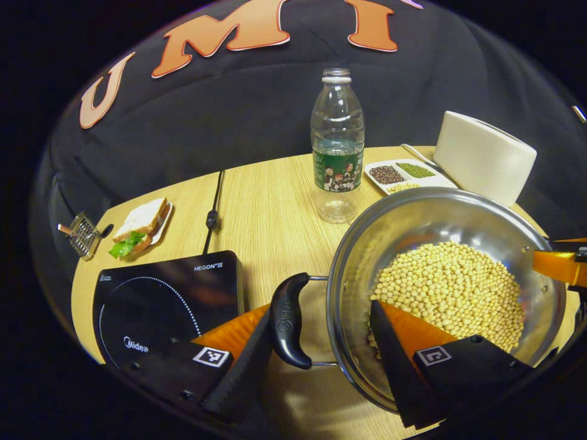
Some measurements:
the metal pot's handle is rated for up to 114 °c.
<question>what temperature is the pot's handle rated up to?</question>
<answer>114 °c</answer>
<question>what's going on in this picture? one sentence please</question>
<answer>a gripper with orange and black fingers is at a metal pot of yellowish beans on a wooden table, with an induction cooker, a sandwich, a clear bottle and a white tray of beans around it.</answer>
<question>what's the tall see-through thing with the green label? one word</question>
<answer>bottle</answer>
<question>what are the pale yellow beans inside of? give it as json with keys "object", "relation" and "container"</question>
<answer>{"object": "beans", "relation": "in", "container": "metal pot"}</answer>
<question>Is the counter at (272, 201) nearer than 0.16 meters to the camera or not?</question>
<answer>No.</answer>
